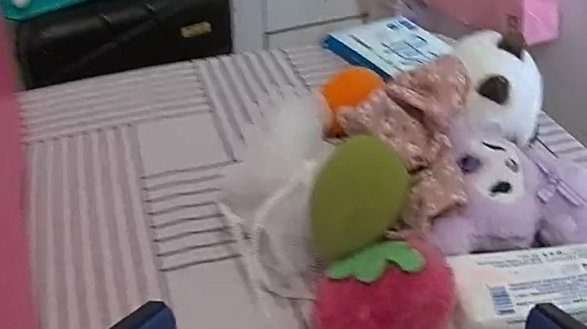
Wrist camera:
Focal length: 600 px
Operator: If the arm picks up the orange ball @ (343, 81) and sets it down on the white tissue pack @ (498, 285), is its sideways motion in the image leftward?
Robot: no
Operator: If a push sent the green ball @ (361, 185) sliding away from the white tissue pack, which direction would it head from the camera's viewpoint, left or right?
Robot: left
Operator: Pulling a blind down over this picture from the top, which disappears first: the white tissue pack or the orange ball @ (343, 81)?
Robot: the orange ball
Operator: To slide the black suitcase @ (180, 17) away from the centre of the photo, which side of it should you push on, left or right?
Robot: right
